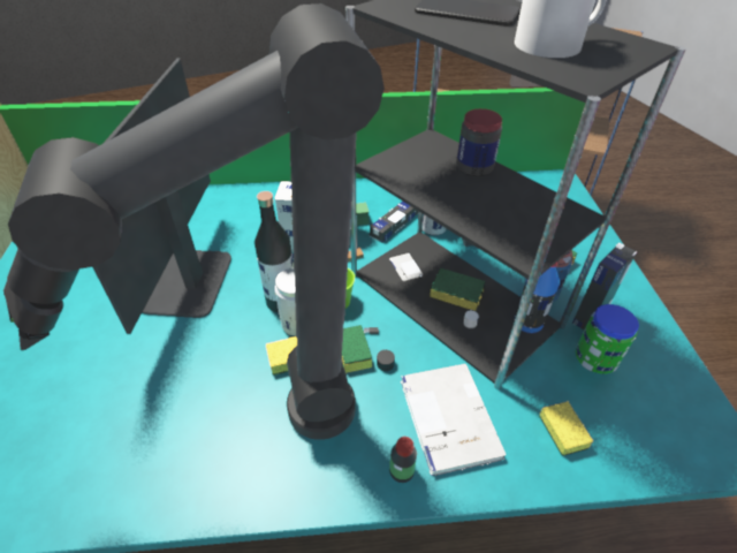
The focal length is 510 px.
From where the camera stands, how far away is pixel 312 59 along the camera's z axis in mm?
474

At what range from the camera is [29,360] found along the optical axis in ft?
3.524

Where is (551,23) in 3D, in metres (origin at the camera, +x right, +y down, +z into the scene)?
(0.238, -0.329, 0.663)

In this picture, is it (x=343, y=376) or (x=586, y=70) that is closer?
(x=586, y=70)

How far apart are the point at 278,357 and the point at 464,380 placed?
381mm

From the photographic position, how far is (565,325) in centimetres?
115.4

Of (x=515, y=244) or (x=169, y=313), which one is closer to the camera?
(x=515, y=244)

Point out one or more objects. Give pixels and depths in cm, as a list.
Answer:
- sponge (355, 349): 105.5 cm
- box (392, 221): 135.8 cm
- phone (470, 10): 80.0 cm
- card (405, 266): 127.3 cm

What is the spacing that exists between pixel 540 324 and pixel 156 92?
0.933 metres

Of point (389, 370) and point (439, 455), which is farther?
point (389, 370)

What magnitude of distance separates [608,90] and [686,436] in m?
0.701

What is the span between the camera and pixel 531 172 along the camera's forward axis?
62.96 inches

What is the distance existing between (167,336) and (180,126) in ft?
2.350

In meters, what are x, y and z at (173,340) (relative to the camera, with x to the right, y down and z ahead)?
(-0.428, 0.140, 1.114)

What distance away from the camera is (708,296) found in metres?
2.177

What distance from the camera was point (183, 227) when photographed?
1.122 meters

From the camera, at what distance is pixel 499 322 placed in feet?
3.766

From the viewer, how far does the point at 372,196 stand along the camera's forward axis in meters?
1.500
